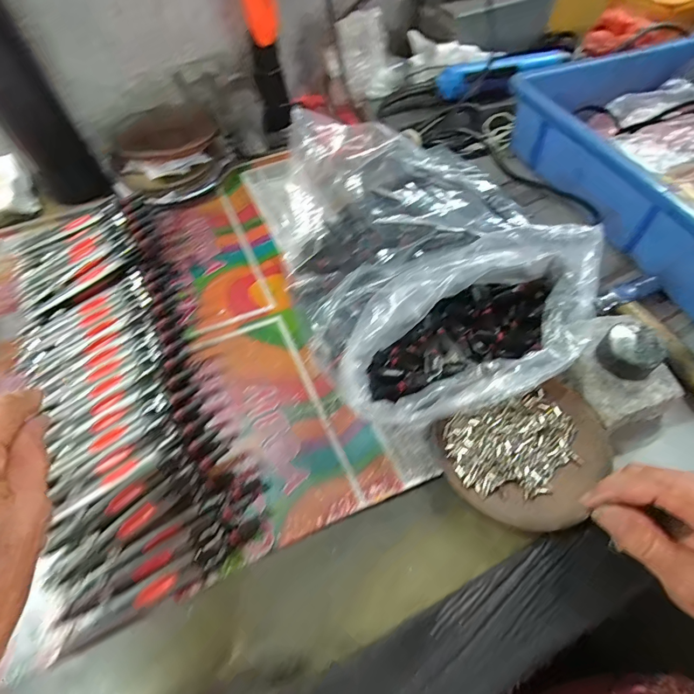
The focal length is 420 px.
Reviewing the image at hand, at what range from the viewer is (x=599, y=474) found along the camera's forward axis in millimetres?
279

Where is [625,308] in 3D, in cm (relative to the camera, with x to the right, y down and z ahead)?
(24.0, -3.3, 36.3)

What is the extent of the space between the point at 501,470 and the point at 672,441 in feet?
0.449

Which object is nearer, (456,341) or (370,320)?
(370,320)

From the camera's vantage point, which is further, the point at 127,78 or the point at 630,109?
the point at 630,109

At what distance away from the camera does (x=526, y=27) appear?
463 millimetres

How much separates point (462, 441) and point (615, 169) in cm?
28.3

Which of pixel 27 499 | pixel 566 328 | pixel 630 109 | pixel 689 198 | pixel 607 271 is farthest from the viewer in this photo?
pixel 630 109

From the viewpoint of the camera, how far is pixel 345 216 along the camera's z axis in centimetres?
36.6

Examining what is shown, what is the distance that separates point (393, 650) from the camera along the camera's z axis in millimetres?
234

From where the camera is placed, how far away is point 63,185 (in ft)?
1.508

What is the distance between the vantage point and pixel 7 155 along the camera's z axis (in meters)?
0.466

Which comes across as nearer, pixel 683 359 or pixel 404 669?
pixel 404 669

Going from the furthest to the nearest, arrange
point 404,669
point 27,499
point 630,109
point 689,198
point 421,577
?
point 630,109
point 689,198
point 421,577
point 404,669
point 27,499

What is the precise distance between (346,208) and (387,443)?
19.9 cm

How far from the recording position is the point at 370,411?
288 millimetres

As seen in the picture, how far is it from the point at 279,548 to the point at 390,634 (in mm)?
82

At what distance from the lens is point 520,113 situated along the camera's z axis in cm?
46.0

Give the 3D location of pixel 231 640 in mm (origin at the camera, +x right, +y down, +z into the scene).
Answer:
(-67, 171, 245)

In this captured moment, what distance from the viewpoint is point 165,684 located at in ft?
0.770

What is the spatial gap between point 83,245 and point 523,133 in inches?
18.48

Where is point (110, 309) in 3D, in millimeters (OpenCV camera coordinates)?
(-201, -32, 357)

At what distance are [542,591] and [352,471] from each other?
13.2 centimetres
